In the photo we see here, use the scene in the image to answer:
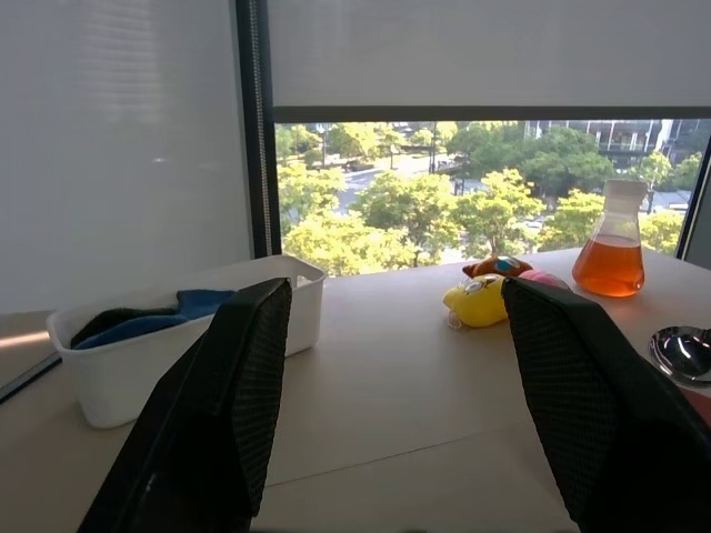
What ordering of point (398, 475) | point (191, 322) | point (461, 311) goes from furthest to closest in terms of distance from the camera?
1. point (461, 311)
2. point (191, 322)
3. point (398, 475)

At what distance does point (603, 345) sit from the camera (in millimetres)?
68

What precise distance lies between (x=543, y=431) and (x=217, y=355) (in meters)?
0.064

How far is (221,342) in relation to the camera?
0.071 m

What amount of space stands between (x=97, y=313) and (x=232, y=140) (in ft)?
1.634

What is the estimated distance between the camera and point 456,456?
315 millimetres

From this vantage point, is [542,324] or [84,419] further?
[84,419]

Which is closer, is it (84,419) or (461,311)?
(84,419)

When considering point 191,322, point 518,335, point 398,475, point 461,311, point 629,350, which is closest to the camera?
point 629,350

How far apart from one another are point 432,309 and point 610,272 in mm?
263

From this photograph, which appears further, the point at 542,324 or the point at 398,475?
the point at 398,475

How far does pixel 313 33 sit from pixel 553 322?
2.770ft

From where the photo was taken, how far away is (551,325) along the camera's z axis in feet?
0.261

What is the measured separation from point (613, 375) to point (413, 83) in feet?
2.922

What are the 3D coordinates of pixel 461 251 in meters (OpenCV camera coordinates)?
(0.320, -0.057, 1.343)

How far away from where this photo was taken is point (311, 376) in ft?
1.364

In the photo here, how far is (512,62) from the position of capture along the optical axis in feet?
2.983

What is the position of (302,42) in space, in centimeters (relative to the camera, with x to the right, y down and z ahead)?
(-9.9, -41.5, 79.0)

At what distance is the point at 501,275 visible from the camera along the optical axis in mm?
574

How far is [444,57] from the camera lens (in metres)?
0.866

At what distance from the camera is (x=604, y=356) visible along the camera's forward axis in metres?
0.066

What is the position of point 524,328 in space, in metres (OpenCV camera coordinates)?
(0.036, 0.012, 0.094)

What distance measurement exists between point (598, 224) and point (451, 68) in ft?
1.490
